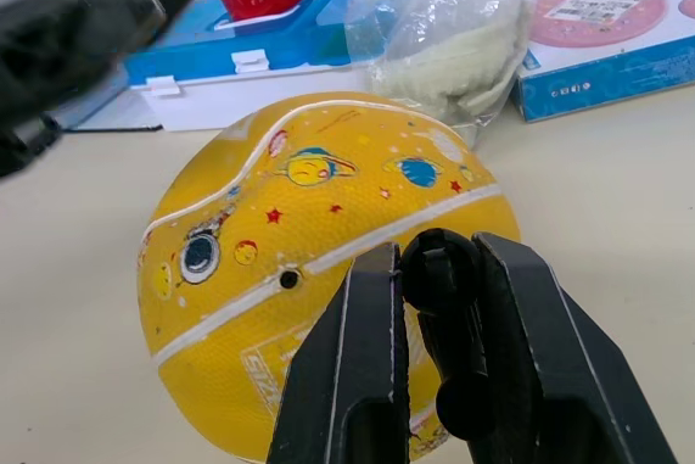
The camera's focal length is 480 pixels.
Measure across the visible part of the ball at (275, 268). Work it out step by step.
Actual size ≈ 13.3 cm
Opposite edges: (159, 370), (441, 123)
Size in the image = √((441 - 159)² + (370 - 123)²) = 375 px
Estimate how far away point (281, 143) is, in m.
0.161
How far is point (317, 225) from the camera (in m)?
0.139
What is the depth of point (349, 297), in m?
0.076
